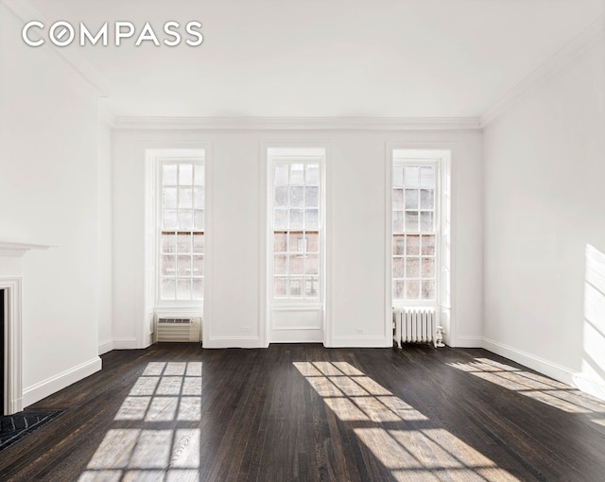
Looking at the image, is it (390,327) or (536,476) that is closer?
(536,476)

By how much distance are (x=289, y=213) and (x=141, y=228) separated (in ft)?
7.29

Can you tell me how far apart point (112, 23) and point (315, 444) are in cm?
393

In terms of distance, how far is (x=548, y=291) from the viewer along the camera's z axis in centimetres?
433

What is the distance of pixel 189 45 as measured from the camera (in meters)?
3.84

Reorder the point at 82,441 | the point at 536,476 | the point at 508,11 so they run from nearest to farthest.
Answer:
the point at 536,476
the point at 82,441
the point at 508,11

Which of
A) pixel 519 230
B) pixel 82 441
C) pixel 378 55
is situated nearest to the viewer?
pixel 82 441

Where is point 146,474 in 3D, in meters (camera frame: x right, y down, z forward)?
(-0.93, 1.39, 2.34)

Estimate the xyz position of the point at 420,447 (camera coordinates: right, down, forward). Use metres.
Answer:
(0.80, 1.41, 2.69)

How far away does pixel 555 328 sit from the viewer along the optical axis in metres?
4.22

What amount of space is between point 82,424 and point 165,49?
346cm

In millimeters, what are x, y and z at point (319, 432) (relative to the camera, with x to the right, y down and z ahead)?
(130, 1423, 2926)

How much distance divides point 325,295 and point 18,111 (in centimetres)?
413

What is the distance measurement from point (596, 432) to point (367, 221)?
11.6 feet

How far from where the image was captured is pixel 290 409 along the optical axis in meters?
3.37

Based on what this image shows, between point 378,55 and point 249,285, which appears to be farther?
point 249,285

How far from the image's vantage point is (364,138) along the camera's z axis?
581 centimetres

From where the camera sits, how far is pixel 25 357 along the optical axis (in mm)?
3432

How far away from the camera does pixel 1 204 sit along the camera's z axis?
3.18 m

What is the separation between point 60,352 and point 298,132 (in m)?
4.05

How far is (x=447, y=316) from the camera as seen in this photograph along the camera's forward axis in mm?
5887

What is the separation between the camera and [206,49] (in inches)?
154

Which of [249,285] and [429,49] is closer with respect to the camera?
[429,49]
